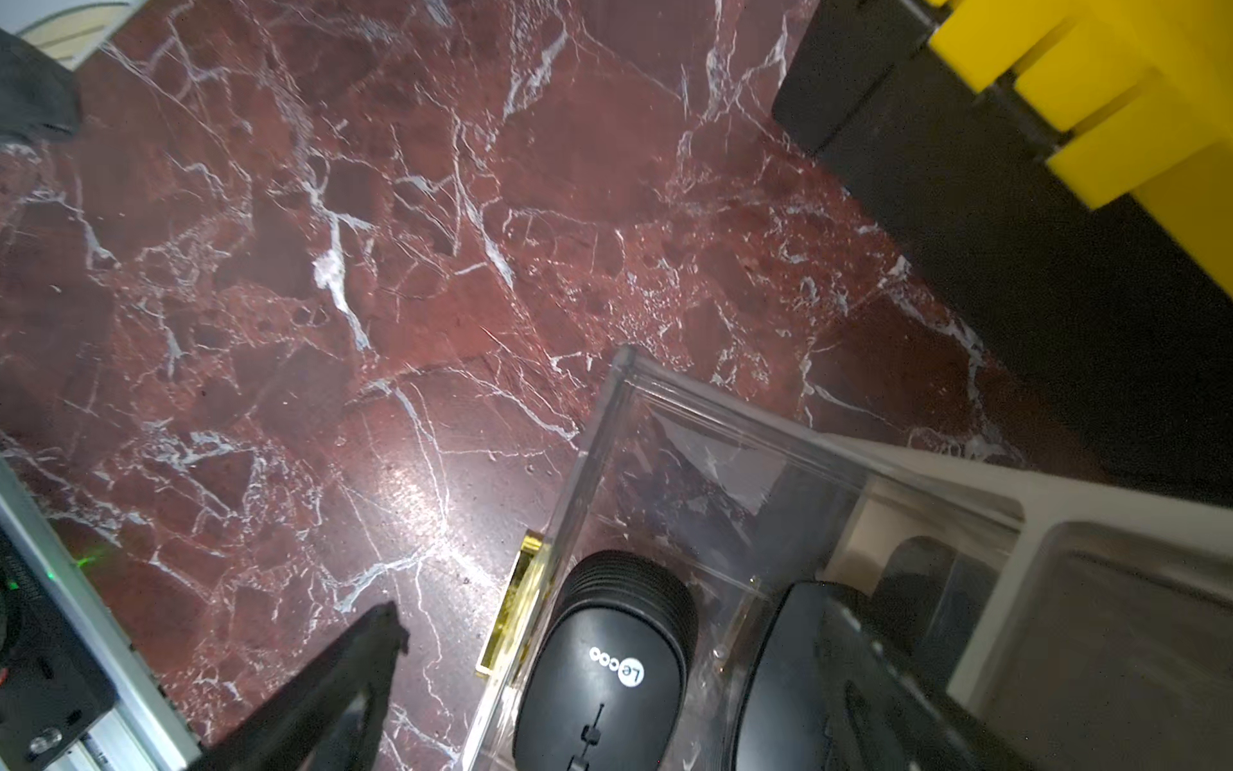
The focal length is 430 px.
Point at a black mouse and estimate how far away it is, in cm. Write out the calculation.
Pixel: (610, 673)
Edges: (539, 650), (683, 697)
Size in pixels = sqrt((683 - 539)^2 + (697 - 650)^2) = 151 px
Actual size ≈ 5.9 cm
Depth = focal length * actual size / size in pixels = 430 * 5.9 / 151 = 16.8 cm
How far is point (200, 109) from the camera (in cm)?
29.5
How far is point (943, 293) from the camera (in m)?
0.266
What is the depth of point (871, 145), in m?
0.225
